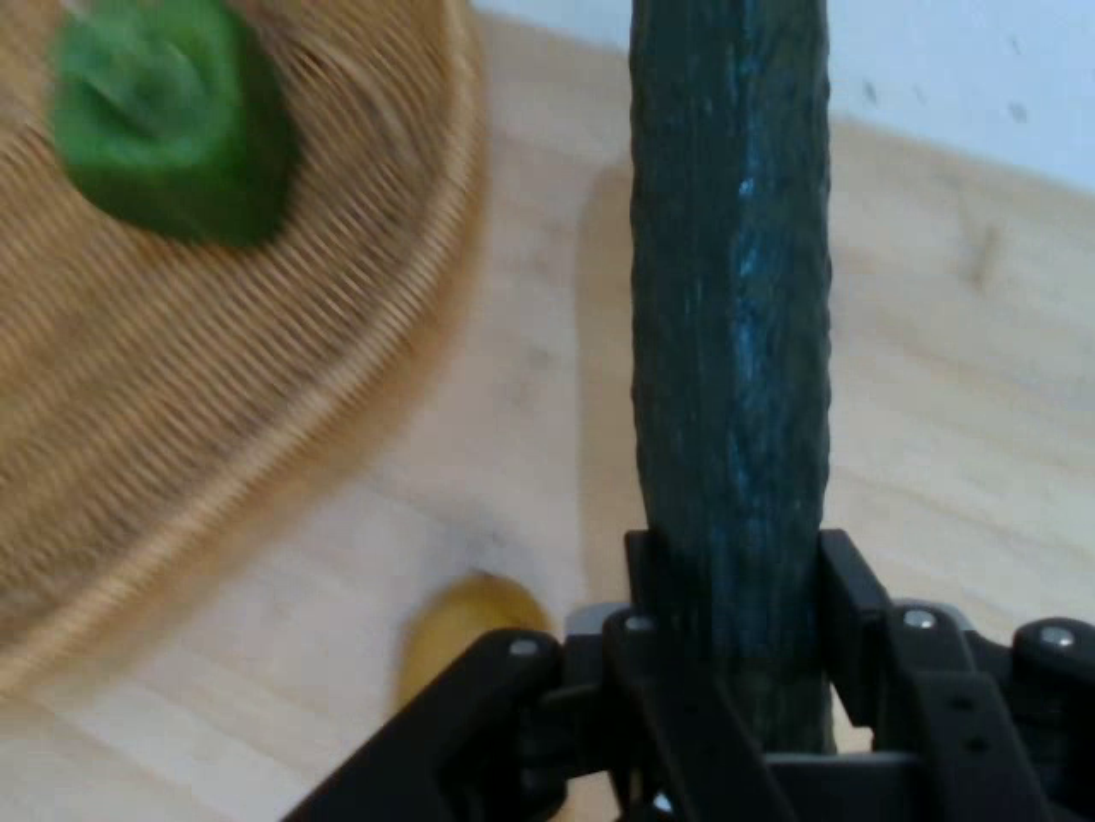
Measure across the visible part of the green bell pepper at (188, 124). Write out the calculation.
True span ≈ 8.9 cm
Edges: (48, 124), (295, 124)
Span in the image = 295 − 48 = 247 px
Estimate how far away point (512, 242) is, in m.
0.404
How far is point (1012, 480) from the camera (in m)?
0.346
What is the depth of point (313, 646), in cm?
37.5
